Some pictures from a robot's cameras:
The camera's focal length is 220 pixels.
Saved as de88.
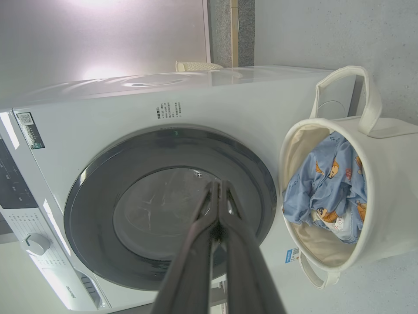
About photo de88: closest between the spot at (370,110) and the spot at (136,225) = spot at (370,110)
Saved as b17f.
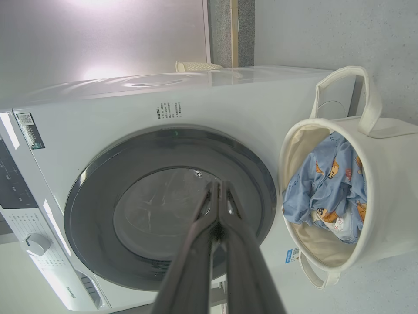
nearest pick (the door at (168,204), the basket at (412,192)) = basket
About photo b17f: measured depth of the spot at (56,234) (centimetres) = 51.2
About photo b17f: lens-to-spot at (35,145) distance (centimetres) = 41.4
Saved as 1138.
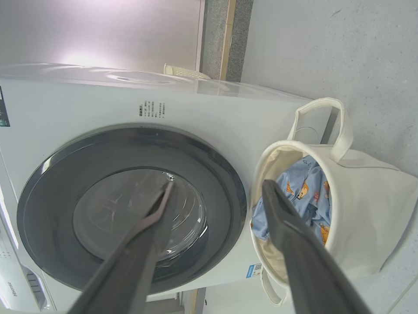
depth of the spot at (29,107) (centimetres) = 37.1
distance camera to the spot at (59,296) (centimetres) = 56.4
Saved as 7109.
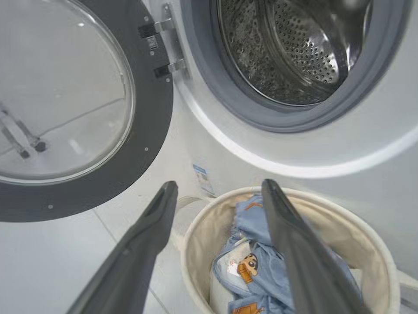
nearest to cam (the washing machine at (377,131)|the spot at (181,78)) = washing machine at (377,131)
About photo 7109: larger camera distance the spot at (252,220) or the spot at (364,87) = spot at (252,220)
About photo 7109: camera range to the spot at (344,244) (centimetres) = 34.4
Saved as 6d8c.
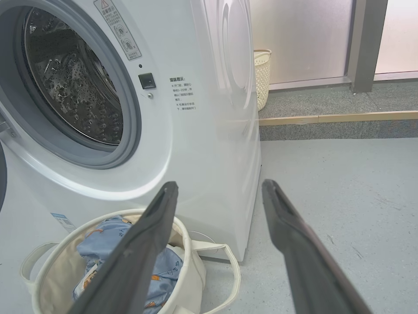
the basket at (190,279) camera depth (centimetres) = 37.5
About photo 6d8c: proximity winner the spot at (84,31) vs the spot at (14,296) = spot at (84,31)
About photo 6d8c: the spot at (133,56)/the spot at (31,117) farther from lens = spot at (31,117)
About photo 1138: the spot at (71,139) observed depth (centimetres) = 40.6
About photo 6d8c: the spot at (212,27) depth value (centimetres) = 28.8
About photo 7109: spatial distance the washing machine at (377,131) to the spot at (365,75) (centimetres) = 7.1
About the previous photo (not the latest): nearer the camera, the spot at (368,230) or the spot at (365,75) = spot at (365,75)
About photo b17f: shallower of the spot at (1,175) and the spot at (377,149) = spot at (377,149)
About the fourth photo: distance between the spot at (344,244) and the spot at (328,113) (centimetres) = 22.1
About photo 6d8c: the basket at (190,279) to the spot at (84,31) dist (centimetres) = 42.4
